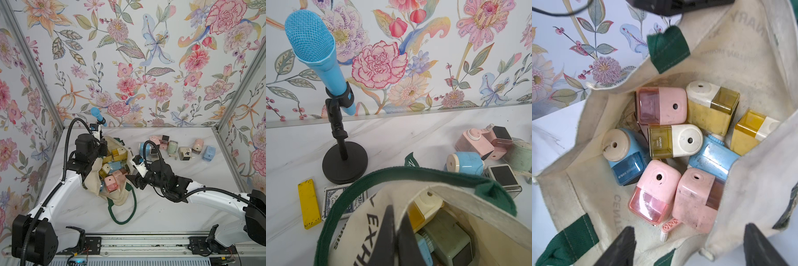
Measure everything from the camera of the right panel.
Q1. For a straight-on approach to the bag seen at <753, 71>, what lateral and vertical repositioning does the gripper need first? Answer in cm.
A1. Right: 8.8 cm, up: 6.0 cm

